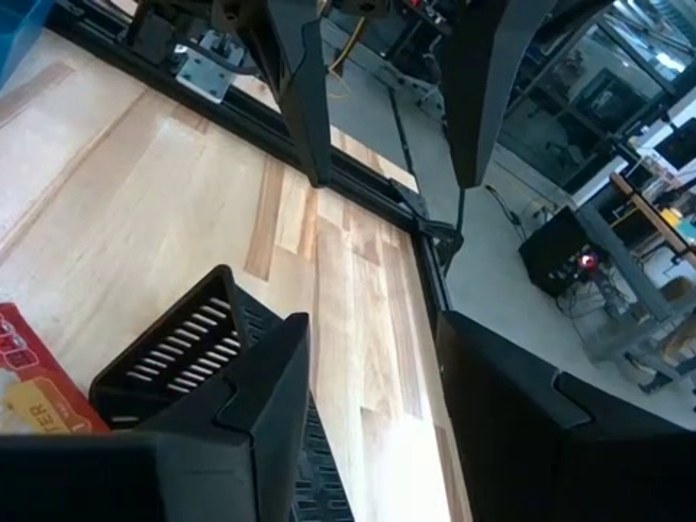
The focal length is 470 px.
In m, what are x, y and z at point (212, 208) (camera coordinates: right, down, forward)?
(-0.118, -0.046, 0.410)

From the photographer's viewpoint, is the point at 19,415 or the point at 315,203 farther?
the point at 315,203

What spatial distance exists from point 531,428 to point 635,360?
376.1 centimetres

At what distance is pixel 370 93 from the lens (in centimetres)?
411.6

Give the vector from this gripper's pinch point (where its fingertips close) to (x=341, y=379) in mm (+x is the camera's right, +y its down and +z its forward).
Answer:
(-14, 73, 254)

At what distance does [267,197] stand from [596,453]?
0.441 metres

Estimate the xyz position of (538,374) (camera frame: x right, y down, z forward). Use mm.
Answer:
(30, 18, 75)

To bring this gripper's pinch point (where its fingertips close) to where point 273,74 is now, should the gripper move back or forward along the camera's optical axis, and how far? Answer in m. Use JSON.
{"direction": "forward", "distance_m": 0.057}

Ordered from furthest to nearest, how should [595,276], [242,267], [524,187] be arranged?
[524,187], [595,276], [242,267]

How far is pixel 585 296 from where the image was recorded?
3319 millimetres

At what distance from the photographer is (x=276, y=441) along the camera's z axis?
0.071 m

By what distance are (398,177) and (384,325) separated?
0.334 meters

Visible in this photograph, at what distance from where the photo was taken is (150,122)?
44.2 cm

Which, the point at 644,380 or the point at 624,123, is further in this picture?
the point at 624,123

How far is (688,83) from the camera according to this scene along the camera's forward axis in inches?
157.08

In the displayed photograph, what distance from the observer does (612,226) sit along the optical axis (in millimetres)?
3482

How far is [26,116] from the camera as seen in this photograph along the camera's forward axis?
0.351 metres

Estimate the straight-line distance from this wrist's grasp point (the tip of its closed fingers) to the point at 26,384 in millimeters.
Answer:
186

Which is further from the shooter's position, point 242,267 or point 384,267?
point 384,267

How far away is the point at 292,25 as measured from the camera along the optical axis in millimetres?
148

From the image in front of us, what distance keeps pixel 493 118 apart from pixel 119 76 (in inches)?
16.72

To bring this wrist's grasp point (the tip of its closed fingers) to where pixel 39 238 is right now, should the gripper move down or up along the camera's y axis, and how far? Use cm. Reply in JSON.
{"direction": "up", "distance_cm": 3.2}

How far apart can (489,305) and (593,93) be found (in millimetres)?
2640

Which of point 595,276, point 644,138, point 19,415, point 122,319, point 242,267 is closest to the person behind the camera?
point 19,415

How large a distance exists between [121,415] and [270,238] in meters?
0.225

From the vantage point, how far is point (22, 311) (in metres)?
0.252

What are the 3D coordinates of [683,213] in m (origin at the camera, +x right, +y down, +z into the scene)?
(2.289, -0.322, 3.225)
